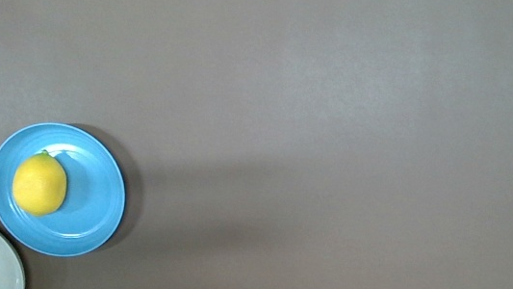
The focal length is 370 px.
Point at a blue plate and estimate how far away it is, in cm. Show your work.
Pixel: (89, 216)
Edges: (57, 123), (57, 255)
Span in pixels = 255 - 123 = 132 px
Real span ~ 19.6 cm
Depth = focal length * real span / span in pixels = 370 * 19.6 / 132 = 54.9 cm
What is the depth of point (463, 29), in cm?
51.1
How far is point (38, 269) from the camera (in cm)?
58.6
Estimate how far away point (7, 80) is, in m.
0.536
